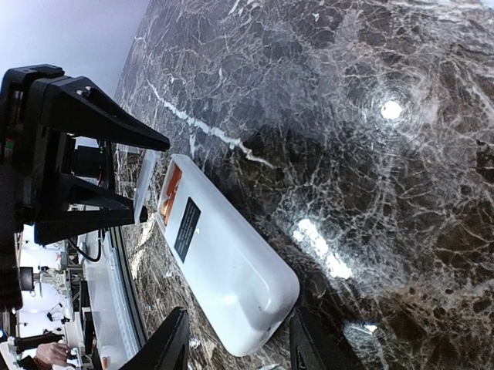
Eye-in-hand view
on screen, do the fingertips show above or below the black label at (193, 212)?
below
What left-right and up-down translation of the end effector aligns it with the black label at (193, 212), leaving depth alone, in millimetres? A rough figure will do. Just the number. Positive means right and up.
(-27, +11)
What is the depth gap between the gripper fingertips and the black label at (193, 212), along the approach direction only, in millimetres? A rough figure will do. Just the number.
63
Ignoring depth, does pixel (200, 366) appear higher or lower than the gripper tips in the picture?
lower
